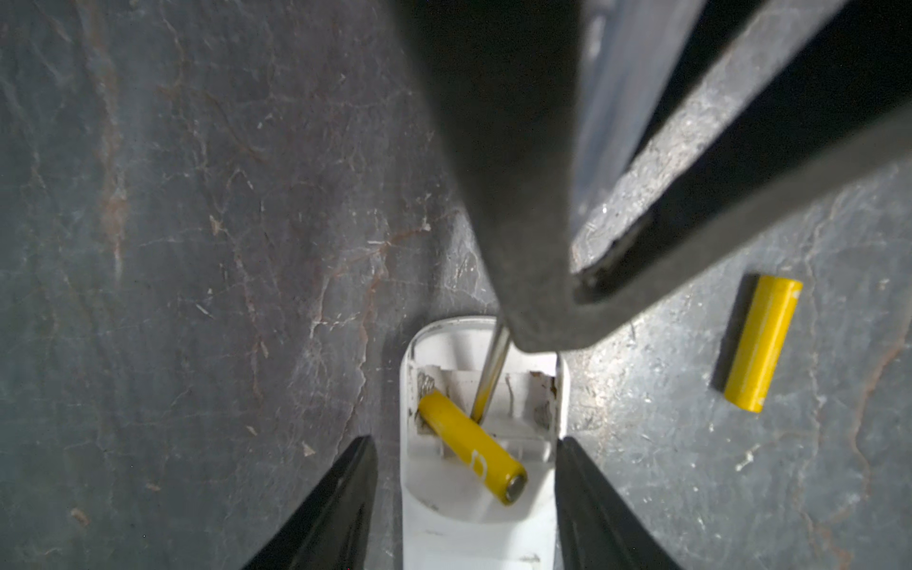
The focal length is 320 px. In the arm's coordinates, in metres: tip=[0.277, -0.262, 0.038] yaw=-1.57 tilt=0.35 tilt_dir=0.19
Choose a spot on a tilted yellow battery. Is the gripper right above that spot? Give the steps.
Tilted yellow battery: pixel (471, 446)
Where the gripper would land: (459, 459)
Offset right in the image ≈ 0.004 m
Offset up in the image ≈ 0.004 m
Image right, in the arm's axes = (cos(yaw), sin(yaw)) = (cos(-1.57), sin(-1.57)) = (0.001, -1.000)
Image up, in the arm's axes = (-sin(yaw), cos(yaw)) = (1.000, 0.001)
Move = offset right × image right + offset up × image up = 0.004 × (0.001, -1.000) + 0.004 × (1.000, 0.001) = (0.004, -0.004) m
Goal = tip + move = (0.277, -0.262) + (0.004, -0.004) = (0.281, -0.266) m
Distance to move = √(0.004² + (-0.004)²) = 0.006 m
Lined up (within 0.02 m)? 0.006 < 0.02, so yes
